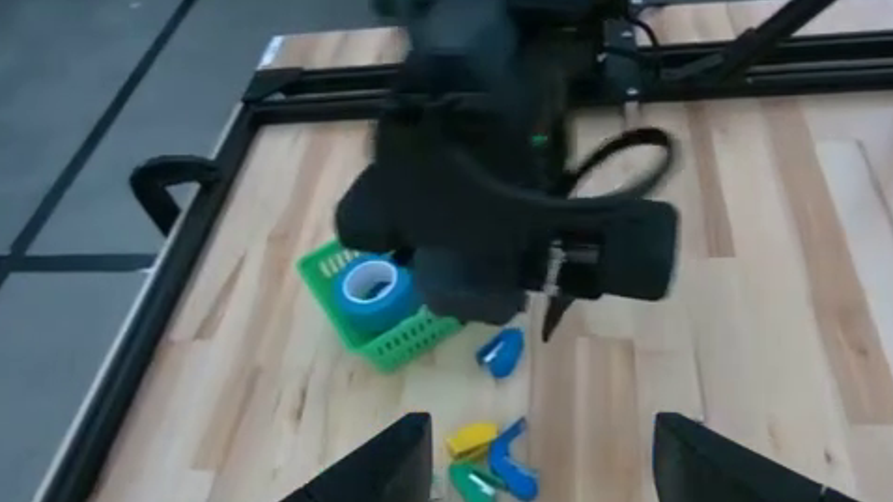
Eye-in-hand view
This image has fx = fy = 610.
**Question:** Compute the distance along the gripper's forward axis from the finger tips to the green slotted basket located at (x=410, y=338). (Unit: centimetres) Reply in plain English.
**Answer:** Looks like 33 centimeters.

**Question:** Looking at the image, is the green slotted basket situated on the gripper's left or right? Reply in plain English.
**Answer:** Left, as far as I can tell.

